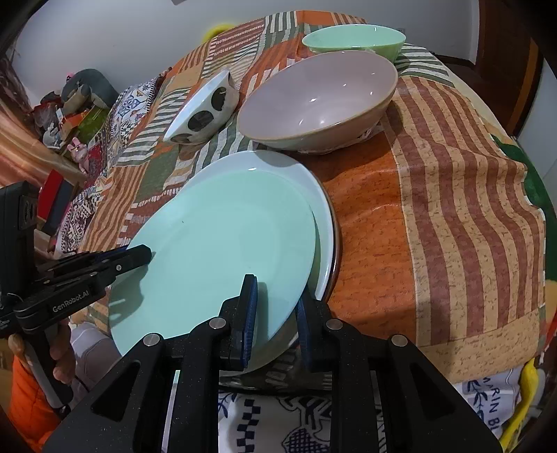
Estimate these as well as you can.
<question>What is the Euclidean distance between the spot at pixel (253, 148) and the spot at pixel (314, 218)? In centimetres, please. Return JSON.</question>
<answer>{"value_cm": 12.1}</answer>
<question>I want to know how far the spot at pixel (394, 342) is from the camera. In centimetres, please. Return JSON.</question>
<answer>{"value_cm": 6.2}</answer>
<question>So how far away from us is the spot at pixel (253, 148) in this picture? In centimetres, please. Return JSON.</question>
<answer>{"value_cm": 21.5}</answer>
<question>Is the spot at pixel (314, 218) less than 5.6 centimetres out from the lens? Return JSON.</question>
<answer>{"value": false}</answer>
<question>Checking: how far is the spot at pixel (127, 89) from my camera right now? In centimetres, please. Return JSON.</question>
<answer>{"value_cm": 62.2}</answer>
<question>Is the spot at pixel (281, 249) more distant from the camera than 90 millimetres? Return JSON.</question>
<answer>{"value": true}</answer>
